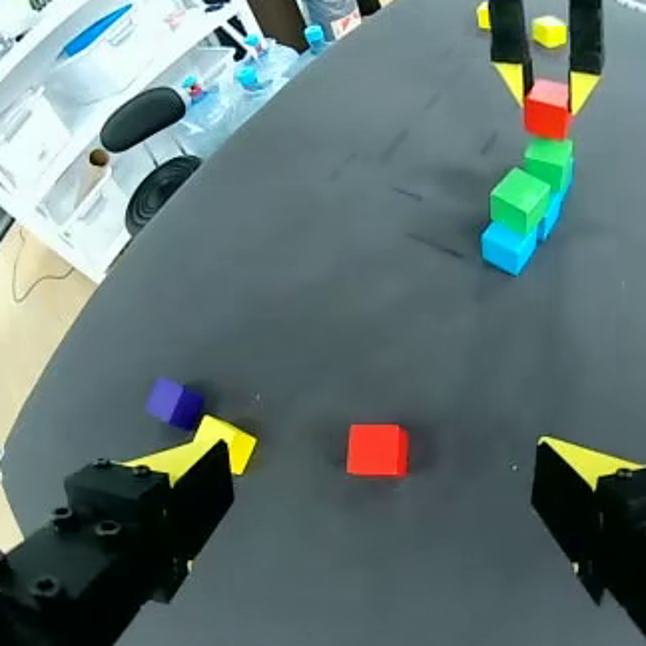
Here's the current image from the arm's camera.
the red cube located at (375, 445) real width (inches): 1.3
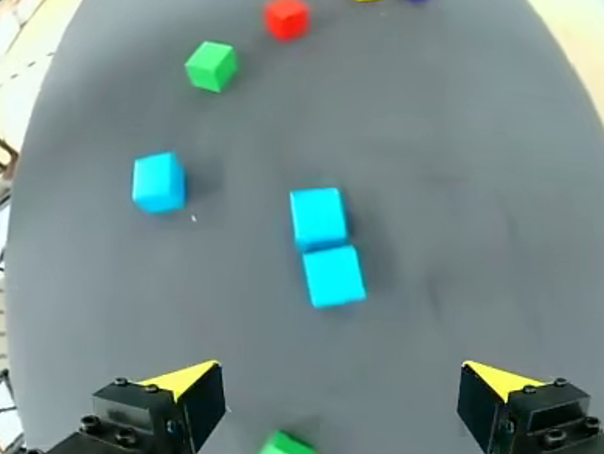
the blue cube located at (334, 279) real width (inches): 1.3
